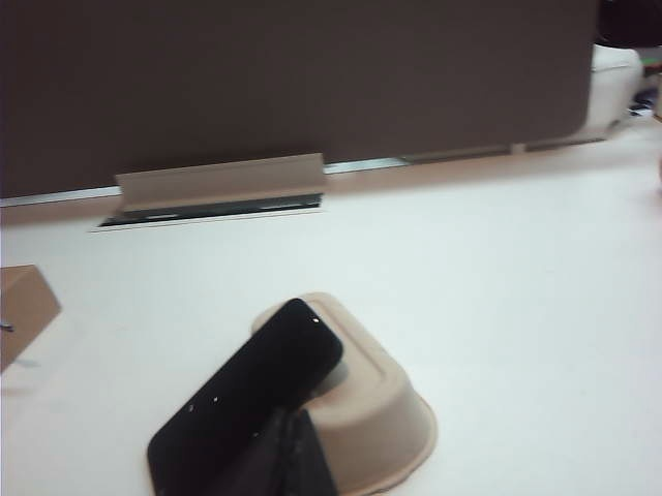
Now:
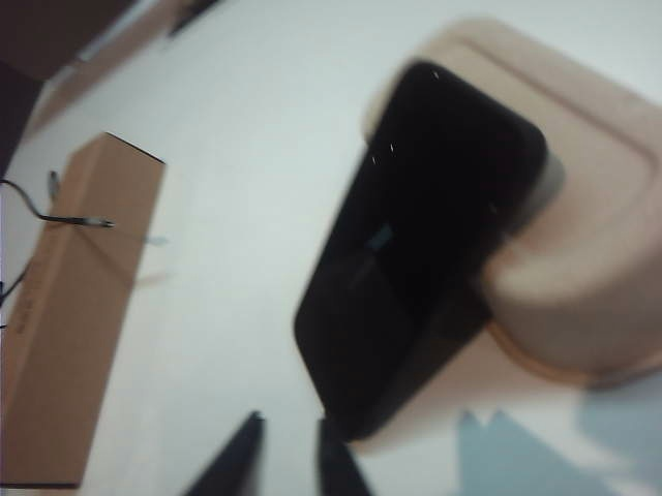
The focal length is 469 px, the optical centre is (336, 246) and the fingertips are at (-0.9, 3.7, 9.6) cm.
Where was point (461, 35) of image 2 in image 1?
[317, 299]
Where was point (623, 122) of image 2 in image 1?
[375, 357]
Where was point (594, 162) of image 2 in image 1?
[361, 370]
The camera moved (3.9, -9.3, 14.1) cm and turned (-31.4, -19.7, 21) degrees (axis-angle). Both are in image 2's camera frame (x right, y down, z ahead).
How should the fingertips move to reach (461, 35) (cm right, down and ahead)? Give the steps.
Same point in image 1: (317, 299)
Lens distortion: small
With the camera's turn undone = (317, 299) rotated by (31.4, 19.7, -21) degrees = (460, -3)
Disparity in y = -3 - 35 = -38 px
Pixels from centre = -3 - 246 = -249 px
Depth = (focal length * move down - pixels from centre * move ahead) / disparity = (469 * (-9.3) - (-249) * 14.1) / (-38) = (-4361.7 - (-3510.9)) / (-38) = -850.8 / (-38) = 22.4 cm
Right of the camera = (x - centre x) * depth / focal length = (461 - 336) * 22.4 / 469 = 6.0 cm
Down from the camera = (y - centre y) * depth / focal length = (35 - 246) * 22.4 / 469 = -10.1 cm
Offset = (right, down, depth) - fingertips = (6.0, -10.1, 22.4) - (-0.9, 3.7, 9.6) = (6.9, -13.8, 12.8) cm
If I closed now, would that point be between the fingertips? no
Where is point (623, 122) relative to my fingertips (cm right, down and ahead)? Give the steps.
Same point in image 1: (375, 357)
Lens distortion: small
With the camera's turn undone = (375, 357) rotated by (31.4, 19.7, -21) degrees = (547, 35)
Disparity in y = 35 - 122 = -87 px
Pixels from centre = 35 - 246 = -211 px
Depth = (focal length * move down - pixels from centre * move ahead) / disparity = (469 * (-9.3) - (-211) * 14.1) / (-87) = (-4361.7 - (-2975.1)) / (-87) = -1386.6 / (-87) = 15.9 cm
Right of the camera = (x - centre x) * depth / focal length = (623 - 336) * 15.9 / 469 = 9.7 cm
Down from the camera = (y - centre y) * depth / focal length = (122 - 246) * 15.9 / 469 = -4.2 cm
Offset = (right, down, depth) - fingertips = (9.7, -4.2, 15.9) - (-0.9, 3.7, 9.6) = (10.6, -7.9, 6.3) cm
If I closed now, would that point be between the fingertips? no
